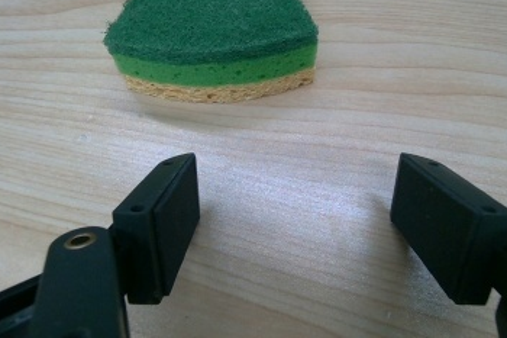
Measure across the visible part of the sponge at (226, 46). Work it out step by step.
True size ≈ 7.6 cm
Edges: (106, 46), (316, 46)
Size in pixels = 316 - 106 = 210 px
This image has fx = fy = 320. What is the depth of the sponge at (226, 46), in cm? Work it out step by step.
Distance from the camera = focal length * true size / size in pixels = 320 * 7.6 / 210 = 11.6 cm
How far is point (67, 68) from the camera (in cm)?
14.0
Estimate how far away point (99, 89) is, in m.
0.13
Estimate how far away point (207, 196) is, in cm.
11.1
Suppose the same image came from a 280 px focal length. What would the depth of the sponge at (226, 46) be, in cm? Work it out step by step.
Distance from the camera = focal length * true size / size in pixels = 280 * 7.6 / 210 = 10.1 cm
